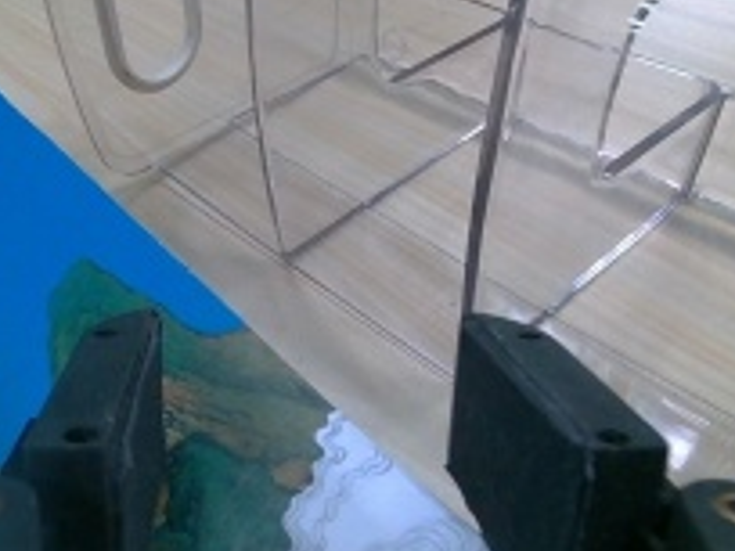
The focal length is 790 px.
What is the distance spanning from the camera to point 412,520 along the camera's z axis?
0.278ft

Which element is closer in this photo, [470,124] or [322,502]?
[322,502]

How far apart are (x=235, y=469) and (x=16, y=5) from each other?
43.4 cm

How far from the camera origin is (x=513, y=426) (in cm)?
8.5

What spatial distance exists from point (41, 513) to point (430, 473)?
16.4cm

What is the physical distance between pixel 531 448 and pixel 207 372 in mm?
40

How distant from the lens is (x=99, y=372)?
78 mm

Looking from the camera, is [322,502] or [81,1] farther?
[81,1]

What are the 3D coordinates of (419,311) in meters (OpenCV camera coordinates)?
(0.016, 0.012, 0.260)

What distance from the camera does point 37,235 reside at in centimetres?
13.1

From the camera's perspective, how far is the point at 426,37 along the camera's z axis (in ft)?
1.25

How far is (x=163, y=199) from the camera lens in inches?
11.97

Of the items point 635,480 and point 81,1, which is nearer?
point 635,480

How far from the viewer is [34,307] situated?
121 millimetres

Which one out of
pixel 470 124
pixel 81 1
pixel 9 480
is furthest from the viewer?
pixel 470 124

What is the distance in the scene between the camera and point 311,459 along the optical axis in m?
0.09

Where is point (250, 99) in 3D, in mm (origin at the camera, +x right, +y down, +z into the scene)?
(-53, -79, 351)

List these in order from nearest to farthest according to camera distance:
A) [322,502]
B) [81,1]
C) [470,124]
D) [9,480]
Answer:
[9,480]
[322,502]
[81,1]
[470,124]

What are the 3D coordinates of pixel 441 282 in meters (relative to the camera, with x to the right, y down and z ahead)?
(0.023, 0.003, 0.269)

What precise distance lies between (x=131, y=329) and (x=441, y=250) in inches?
7.85

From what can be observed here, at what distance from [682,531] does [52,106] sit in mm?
352

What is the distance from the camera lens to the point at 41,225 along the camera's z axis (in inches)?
5.21
